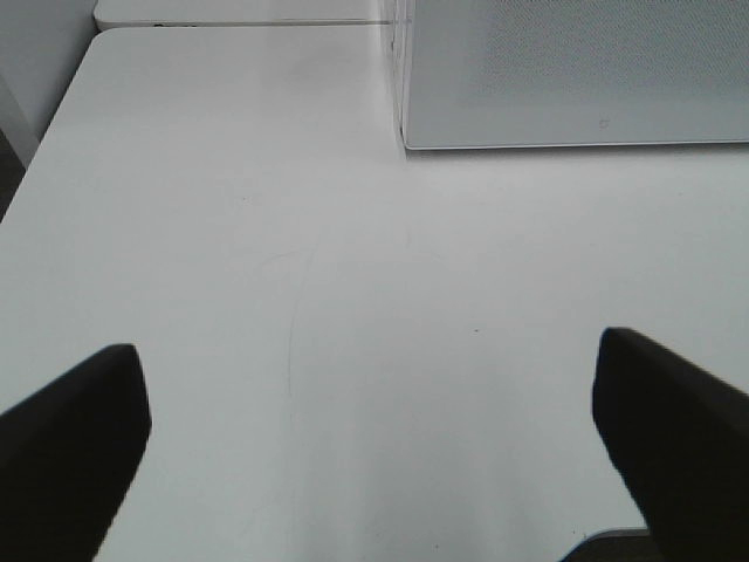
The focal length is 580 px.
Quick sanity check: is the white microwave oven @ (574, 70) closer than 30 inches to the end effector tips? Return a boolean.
true
